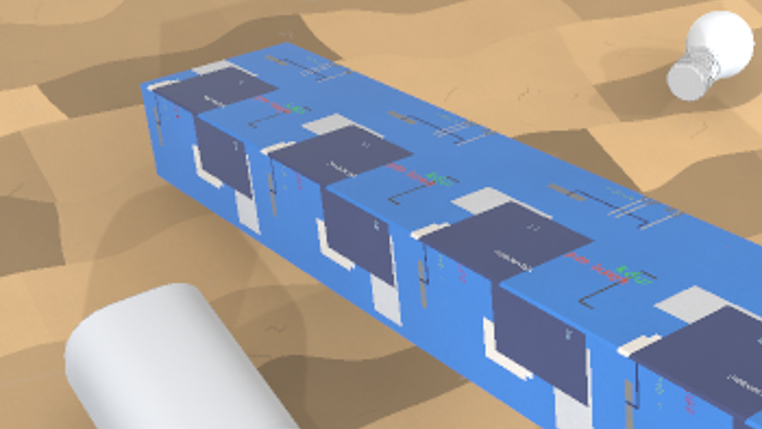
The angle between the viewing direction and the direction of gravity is 47°.
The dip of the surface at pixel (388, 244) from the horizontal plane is 90°.
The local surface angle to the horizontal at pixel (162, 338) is 0°.
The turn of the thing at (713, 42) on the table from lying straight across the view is 56°.
